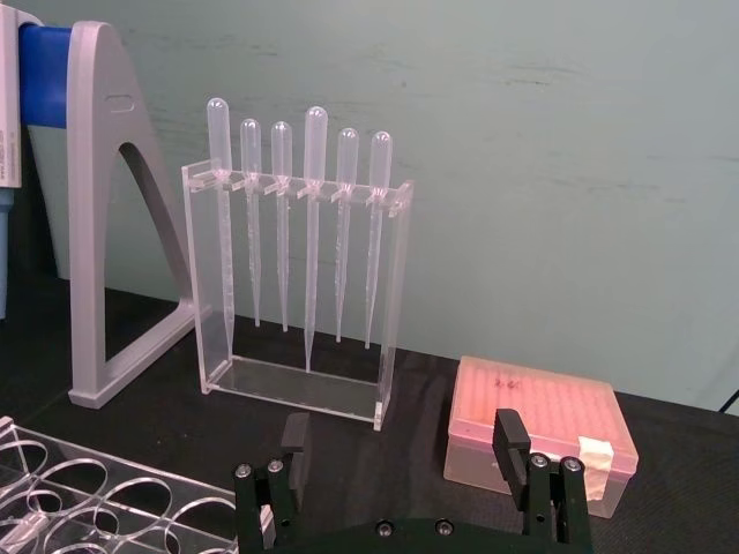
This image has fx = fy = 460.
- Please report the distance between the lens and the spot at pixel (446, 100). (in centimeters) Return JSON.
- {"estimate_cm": 64.0}
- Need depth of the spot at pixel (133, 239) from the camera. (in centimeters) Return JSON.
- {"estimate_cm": 89.8}
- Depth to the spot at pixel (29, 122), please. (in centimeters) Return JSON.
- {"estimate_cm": 33.1}
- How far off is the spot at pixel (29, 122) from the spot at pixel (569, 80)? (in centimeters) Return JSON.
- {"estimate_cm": 59.3}
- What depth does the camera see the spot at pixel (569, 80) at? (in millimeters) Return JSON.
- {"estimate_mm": 591}
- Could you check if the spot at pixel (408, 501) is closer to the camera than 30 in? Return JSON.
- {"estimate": true}
